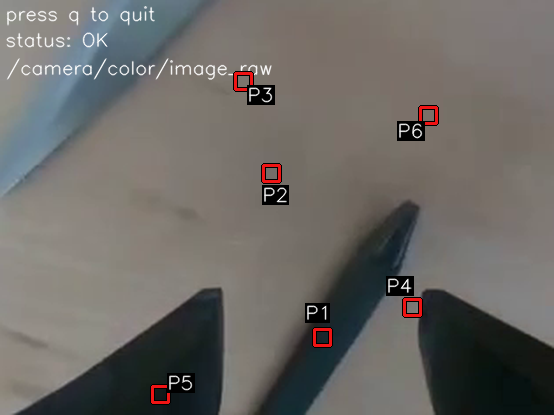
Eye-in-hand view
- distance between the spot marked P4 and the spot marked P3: 6.0 cm.
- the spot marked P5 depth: 6.3 cm.
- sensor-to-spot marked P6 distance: 10.7 cm.
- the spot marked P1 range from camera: 12.3 cm.
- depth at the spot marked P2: 11.4 cm.
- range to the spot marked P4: 12.3 cm.
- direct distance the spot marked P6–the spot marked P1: 5.2 cm.
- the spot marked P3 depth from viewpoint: 10.8 cm.
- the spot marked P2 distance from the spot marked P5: 6.0 cm.
